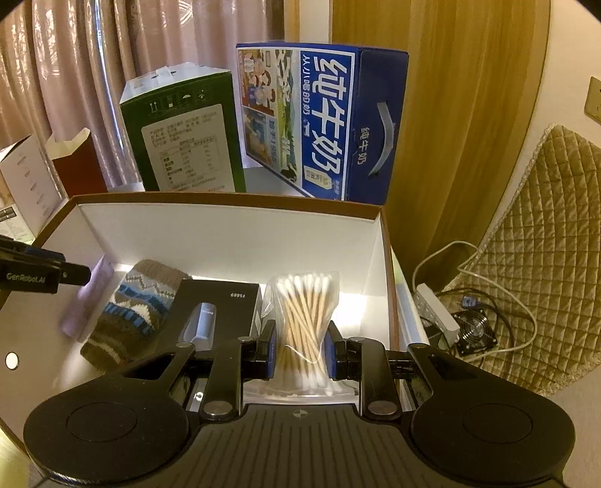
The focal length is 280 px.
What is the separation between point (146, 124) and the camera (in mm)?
237

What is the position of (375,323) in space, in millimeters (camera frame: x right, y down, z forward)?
(55, 46, 196)

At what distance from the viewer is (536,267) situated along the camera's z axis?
440mm

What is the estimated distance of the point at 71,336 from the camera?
243 millimetres

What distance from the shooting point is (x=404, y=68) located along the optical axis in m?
0.255

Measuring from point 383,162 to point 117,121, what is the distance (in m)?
1.269

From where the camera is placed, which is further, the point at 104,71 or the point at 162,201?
the point at 104,71

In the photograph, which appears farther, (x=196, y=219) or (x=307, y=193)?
(x=307, y=193)

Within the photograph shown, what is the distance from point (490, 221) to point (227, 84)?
75.5cm

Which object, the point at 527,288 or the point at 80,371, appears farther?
the point at 527,288

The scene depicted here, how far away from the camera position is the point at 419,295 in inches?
23.68

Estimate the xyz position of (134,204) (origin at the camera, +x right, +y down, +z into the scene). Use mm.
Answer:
(-165, -56, 242)

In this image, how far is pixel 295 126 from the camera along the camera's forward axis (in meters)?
0.350

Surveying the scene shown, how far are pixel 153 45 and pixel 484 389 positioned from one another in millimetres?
1379

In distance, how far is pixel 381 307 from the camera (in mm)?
181

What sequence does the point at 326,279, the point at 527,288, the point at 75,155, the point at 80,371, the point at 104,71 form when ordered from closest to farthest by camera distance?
the point at 326,279 → the point at 80,371 → the point at 75,155 → the point at 527,288 → the point at 104,71

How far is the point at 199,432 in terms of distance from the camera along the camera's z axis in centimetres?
4.8

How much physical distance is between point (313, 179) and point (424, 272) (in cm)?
49.3

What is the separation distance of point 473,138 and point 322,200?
19.21 inches

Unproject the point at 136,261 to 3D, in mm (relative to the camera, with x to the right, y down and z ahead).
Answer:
(-205, 1, 309)

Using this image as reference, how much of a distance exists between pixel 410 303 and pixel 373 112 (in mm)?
213

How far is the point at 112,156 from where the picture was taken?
3.621 ft

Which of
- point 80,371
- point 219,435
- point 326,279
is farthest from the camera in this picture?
point 80,371
